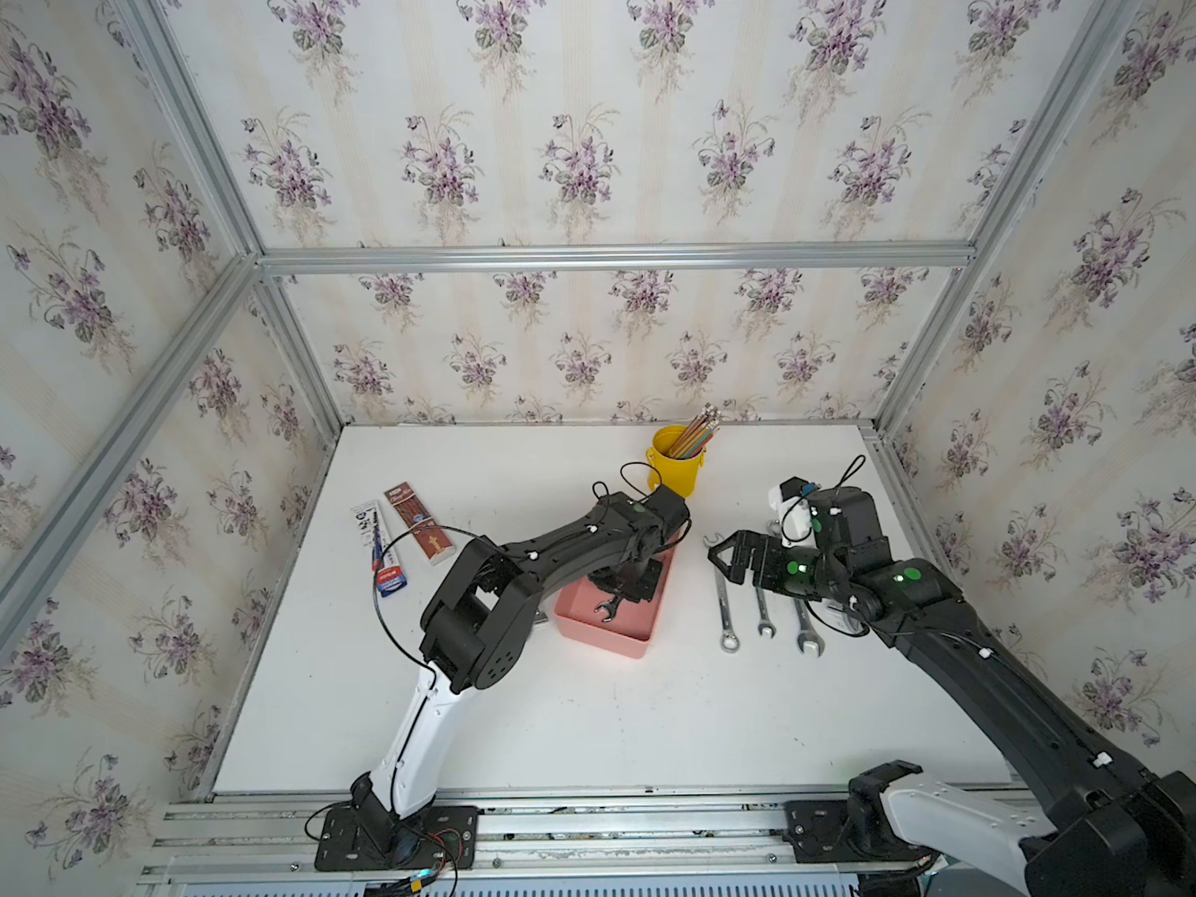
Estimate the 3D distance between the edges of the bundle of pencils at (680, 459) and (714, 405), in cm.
11.3
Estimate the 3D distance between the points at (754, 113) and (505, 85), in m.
0.357
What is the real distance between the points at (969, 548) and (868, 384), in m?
0.380
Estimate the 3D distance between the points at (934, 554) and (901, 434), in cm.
27.8
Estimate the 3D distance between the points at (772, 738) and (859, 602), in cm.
37.7
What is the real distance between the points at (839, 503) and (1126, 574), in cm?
46.0
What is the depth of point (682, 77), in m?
0.802
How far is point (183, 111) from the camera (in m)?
0.774
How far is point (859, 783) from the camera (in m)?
0.678
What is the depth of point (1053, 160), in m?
0.839
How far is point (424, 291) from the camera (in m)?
1.028
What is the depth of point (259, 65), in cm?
77.2
